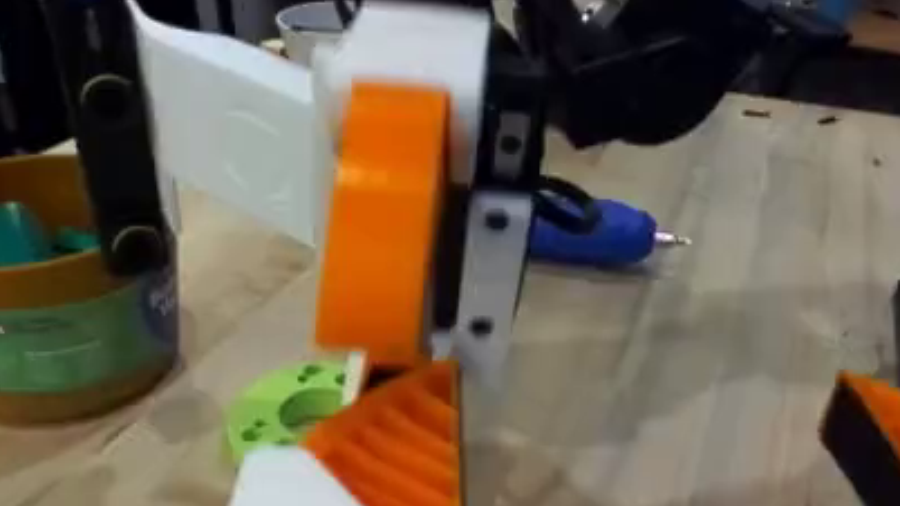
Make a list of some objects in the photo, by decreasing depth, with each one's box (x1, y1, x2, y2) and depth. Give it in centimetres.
- white cup: [275, 0, 345, 67]; 87.5 cm
- blue pen: [528, 199, 692, 269]; 55.0 cm
- green plastic ring: [226, 363, 345, 468]; 41.1 cm

